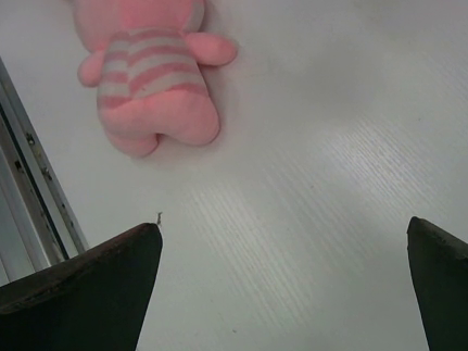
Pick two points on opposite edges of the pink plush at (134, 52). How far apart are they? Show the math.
Real size ≈ 12.0 cm
Edges: (82, 83), (203, 12)
Size in the image = sqrt((203 - 82)^2 + (83 - 12)^2) = 140 px
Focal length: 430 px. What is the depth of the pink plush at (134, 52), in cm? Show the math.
Distance from the camera = focal length * real size / size in the image = 430 * 12.0 / 140 = 36.9 cm
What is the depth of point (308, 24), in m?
0.365
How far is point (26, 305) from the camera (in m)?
0.079
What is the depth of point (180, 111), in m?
0.328
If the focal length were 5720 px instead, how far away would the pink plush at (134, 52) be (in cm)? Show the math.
Distance from the camera = focal length * real size / size in the image = 5720 * 12.0 / 140 = 490.3 cm
